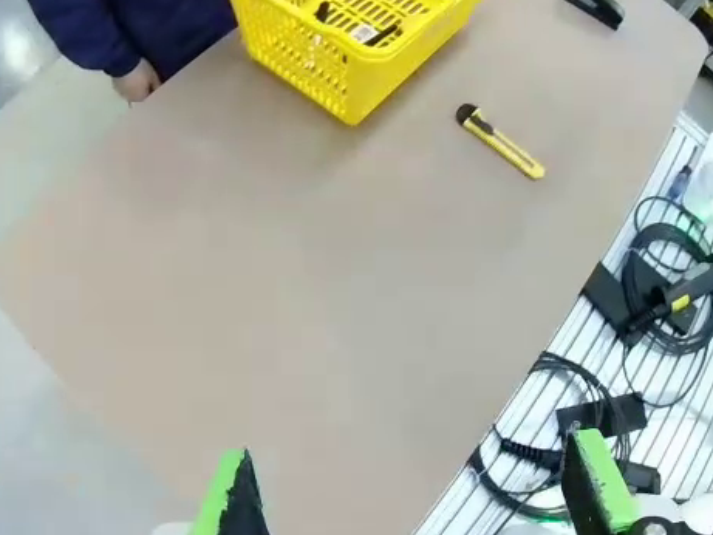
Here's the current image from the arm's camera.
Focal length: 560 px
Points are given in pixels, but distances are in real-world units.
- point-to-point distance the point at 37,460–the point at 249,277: 44.5 inches
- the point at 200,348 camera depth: 23.4 inches
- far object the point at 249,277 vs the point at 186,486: the point at 249,277
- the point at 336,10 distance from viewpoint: 30.4 inches
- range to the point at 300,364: 23.7 inches
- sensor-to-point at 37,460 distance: 51.2 inches
